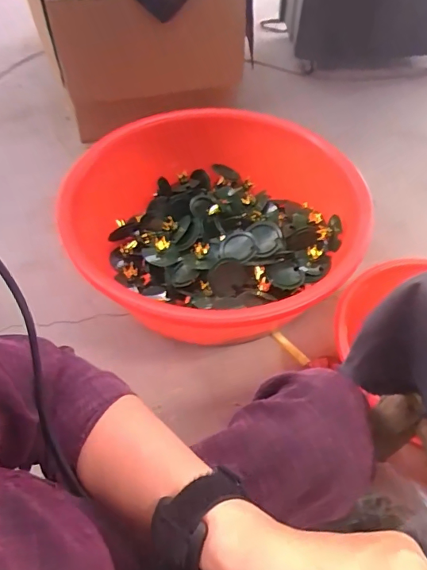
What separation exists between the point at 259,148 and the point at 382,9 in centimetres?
72.3

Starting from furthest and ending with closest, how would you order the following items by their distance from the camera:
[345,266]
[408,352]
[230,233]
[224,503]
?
1. [230,233]
2. [345,266]
3. [408,352]
4. [224,503]

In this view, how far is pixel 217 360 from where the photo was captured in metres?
0.831

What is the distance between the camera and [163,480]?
0.860ft

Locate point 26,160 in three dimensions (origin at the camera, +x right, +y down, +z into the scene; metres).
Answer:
(-0.494, -0.328, 1.191)

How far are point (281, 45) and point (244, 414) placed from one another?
4.816 ft

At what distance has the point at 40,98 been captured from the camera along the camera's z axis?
1.246m

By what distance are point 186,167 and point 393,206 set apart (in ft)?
1.812

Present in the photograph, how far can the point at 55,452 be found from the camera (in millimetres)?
310

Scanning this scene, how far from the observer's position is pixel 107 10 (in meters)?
0.912

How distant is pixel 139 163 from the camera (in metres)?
1.000

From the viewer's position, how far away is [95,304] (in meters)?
0.913

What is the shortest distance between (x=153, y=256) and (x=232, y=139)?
31.6 cm

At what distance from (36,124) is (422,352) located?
1185 mm

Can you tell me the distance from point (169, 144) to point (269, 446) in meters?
0.776

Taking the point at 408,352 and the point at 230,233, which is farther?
the point at 230,233

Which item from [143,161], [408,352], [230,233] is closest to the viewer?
[408,352]

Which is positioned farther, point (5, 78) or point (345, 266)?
point (5, 78)

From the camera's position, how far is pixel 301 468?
1.173 feet

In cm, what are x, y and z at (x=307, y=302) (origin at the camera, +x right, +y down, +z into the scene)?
(14.7, 2.8, 70.5)

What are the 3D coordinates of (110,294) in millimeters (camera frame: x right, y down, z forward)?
(-163, 14, 714)

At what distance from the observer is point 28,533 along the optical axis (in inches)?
9.91

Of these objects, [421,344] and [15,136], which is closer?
[421,344]
